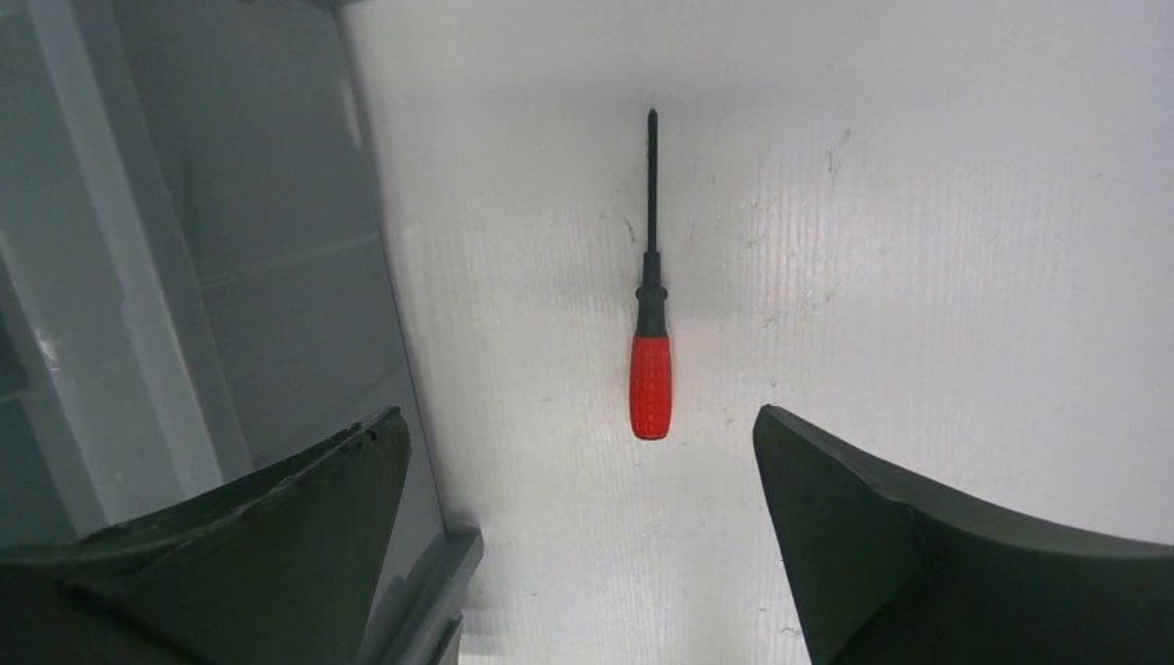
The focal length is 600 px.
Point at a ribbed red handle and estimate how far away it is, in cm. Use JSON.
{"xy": [649, 395], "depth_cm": 30.8}
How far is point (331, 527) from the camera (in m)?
0.101
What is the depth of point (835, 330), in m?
0.305
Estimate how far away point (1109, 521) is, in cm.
31.3
